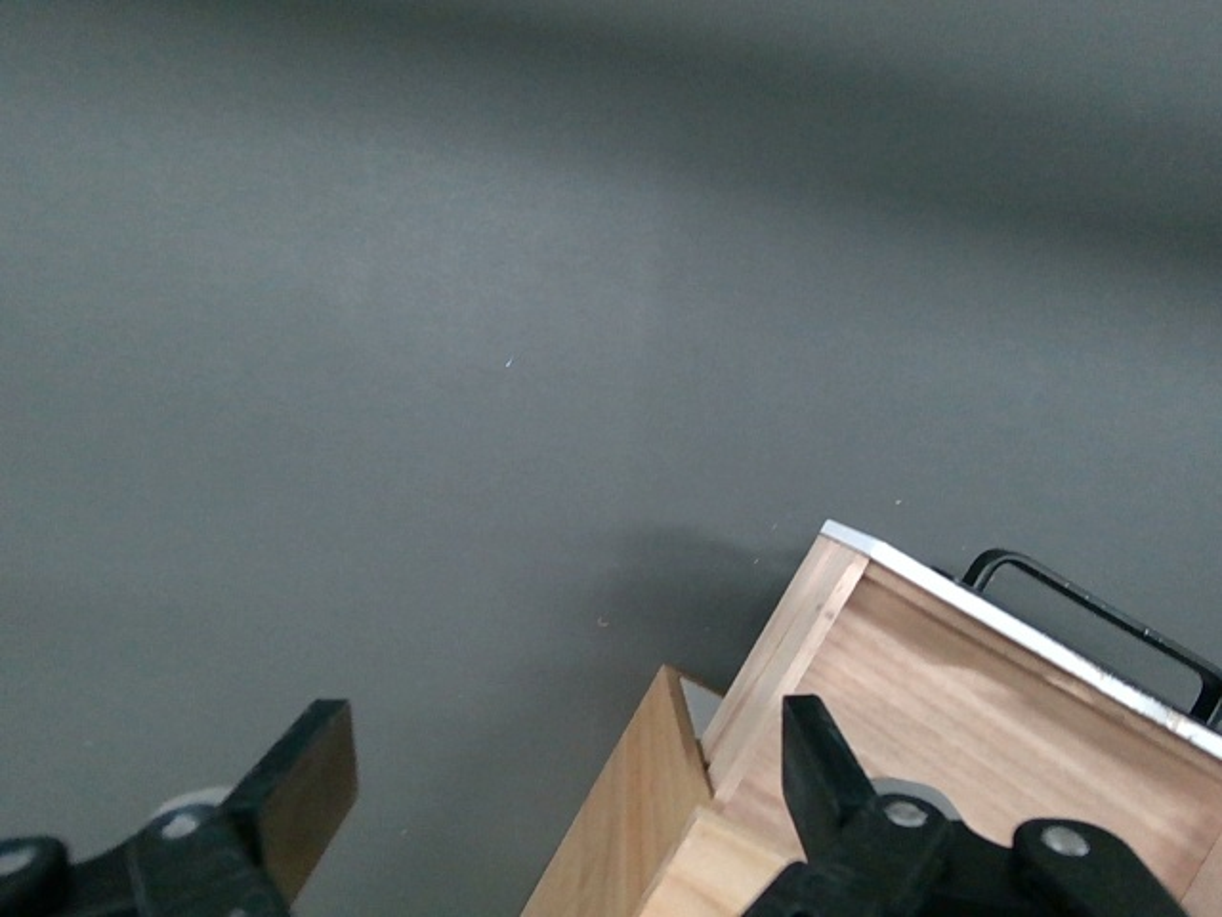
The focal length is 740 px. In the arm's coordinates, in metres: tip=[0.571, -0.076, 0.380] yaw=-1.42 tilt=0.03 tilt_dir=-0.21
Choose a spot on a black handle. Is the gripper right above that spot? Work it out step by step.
Black handle: at (1148, 639)
Where the gripper would land: (599, 519)
Offset right in the picture ≈ 0.302 m
Offset up in the picture ≈ -0.054 m
Picture right, in the arm's axes = (cos(yaw), sin(yaw)) = (cos(-1.42), sin(-1.42)) = (0.150, -0.989)
Picture up, in the arm's axes = (-sin(yaw), cos(yaw)) = (0.989, 0.150)
Move = offset right × picture right + offset up × picture up = 0.302 × (0.150, -0.989) + (-0.054) × (0.989, 0.150) = (-0.008, -0.307) m
Target = tip + move = (0.571, -0.076) + (-0.008, -0.307) = (0.563, -0.383) m
Length of the move = √((-0.008)² + (-0.307)²) = 0.307 m
Lined up (within 0.02 m)? 0.307 ≥ 0.02, so no
